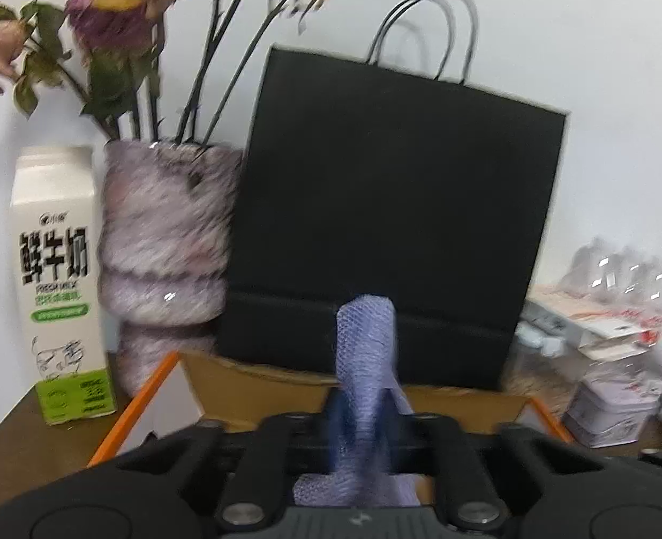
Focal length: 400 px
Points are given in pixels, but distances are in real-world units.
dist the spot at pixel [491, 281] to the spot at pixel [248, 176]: 21 cm.
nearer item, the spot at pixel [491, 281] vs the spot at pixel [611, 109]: The spot at pixel [491, 281].
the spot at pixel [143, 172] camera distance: 27 cm.
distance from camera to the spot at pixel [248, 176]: 30 cm.
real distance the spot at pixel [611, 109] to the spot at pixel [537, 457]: 50 cm.
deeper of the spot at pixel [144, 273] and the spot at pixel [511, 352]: The spot at pixel [511, 352].
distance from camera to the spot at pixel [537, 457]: 7 cm.
